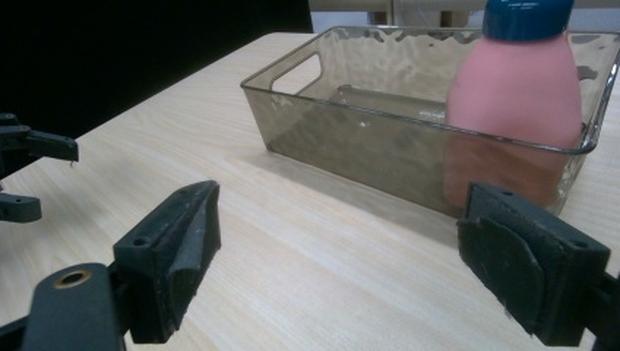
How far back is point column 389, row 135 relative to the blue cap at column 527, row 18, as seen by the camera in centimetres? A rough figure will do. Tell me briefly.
Around 6cm, I think.

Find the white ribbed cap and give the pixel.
I'd need a view that shows the white ribbed cap, and this one doesn't.

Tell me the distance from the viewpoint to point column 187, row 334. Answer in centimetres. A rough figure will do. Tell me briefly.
Estimated at 21cm.

